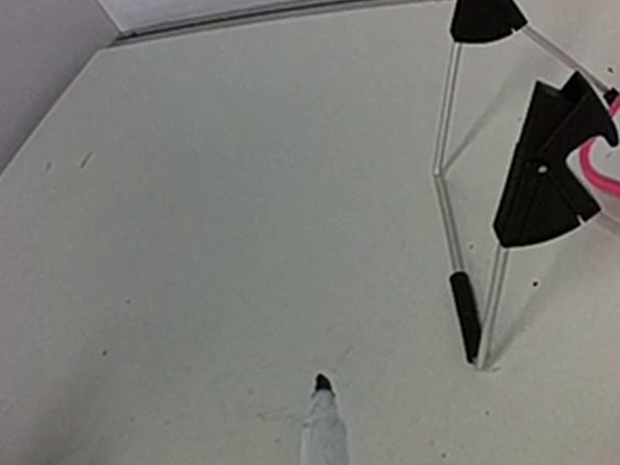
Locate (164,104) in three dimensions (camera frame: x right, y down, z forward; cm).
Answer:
(-14.3, -12.7, 69.9)

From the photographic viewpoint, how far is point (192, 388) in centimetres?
44.2

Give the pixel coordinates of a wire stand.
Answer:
(450, 228)

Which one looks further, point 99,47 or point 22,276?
point 99,47

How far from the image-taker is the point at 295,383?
40.8cm

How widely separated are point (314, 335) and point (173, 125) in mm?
317

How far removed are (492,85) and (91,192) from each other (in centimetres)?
37.7

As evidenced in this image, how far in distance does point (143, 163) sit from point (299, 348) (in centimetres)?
29.4

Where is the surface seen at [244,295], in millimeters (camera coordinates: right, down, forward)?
(-43, 41, 474)

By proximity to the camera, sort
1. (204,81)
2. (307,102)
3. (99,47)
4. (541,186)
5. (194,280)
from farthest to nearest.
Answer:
(99,47) > (204,81) > (307,102) > (194,280) > (541,186)

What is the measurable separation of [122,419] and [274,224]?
0.558 feet

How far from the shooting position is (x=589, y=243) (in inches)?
14.90

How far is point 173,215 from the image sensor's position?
1.878 ft

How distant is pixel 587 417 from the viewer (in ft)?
1.038

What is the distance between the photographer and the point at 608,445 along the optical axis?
303 millimetres

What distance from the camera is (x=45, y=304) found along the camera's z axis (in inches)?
22.77

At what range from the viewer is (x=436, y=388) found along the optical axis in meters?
0.366

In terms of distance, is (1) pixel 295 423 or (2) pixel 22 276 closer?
(1) pixel 295 423
